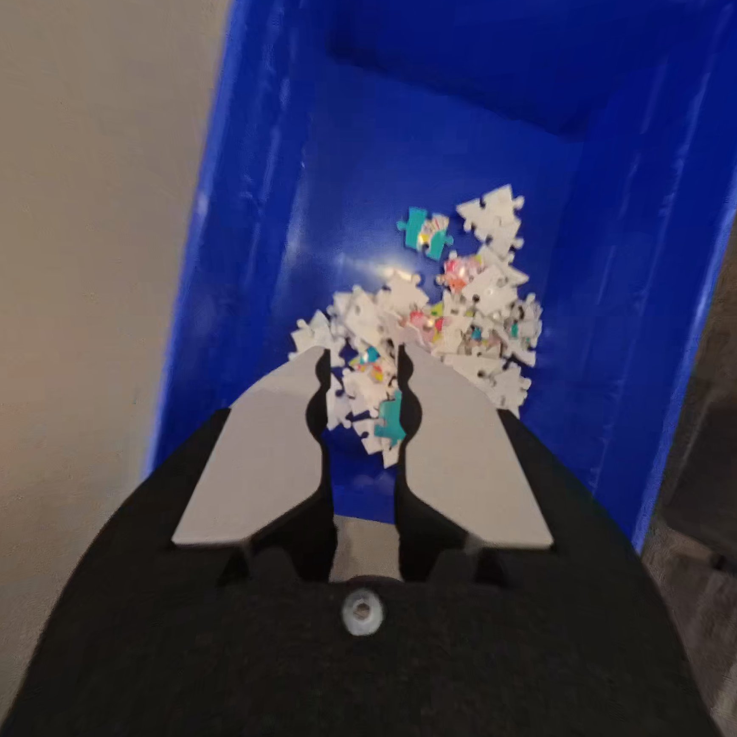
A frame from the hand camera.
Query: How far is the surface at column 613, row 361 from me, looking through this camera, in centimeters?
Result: 18.3 cm
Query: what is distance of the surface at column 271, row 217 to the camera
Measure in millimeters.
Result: 190 mm
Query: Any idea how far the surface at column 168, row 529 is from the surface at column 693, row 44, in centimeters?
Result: 30.2 cm
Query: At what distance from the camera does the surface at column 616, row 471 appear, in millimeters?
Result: 169 mm
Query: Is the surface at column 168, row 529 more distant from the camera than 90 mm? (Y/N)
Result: N
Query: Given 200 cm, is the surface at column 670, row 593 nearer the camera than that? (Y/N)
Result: Y
